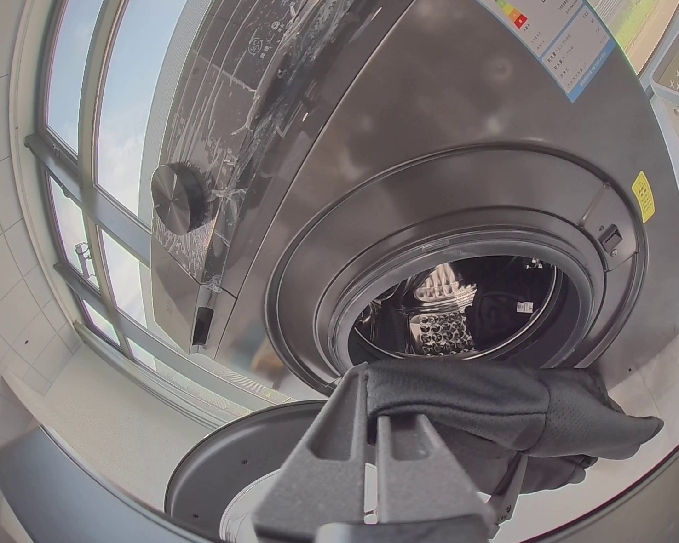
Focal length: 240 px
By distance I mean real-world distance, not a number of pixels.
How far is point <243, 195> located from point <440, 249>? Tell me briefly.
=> Estimated: 153mm.
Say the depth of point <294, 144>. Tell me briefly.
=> It's 137mm away.
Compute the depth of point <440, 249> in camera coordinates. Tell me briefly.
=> 173mm, roughly.
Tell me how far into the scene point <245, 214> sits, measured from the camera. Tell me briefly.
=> 174mm from the camera.
